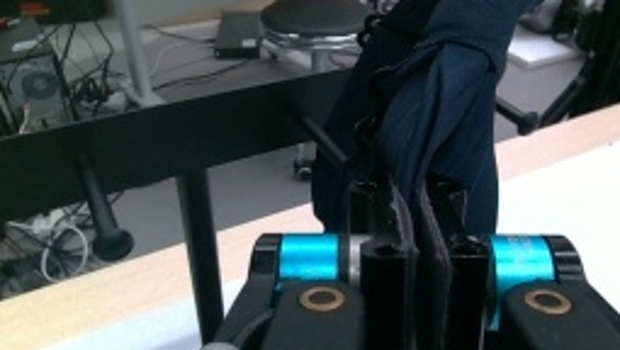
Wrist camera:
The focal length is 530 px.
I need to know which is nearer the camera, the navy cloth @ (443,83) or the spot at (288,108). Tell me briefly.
I'd say the navy cloth @ (443,83).
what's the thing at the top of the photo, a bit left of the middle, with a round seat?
it's a stool with a dark round seat.
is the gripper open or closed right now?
it looks almost closed, with just a narrow gap between its jaws.
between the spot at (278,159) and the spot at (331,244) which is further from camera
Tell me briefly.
That's the spot at (278,159).
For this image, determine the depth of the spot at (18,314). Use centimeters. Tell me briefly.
36 cm.
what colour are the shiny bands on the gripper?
bright blue
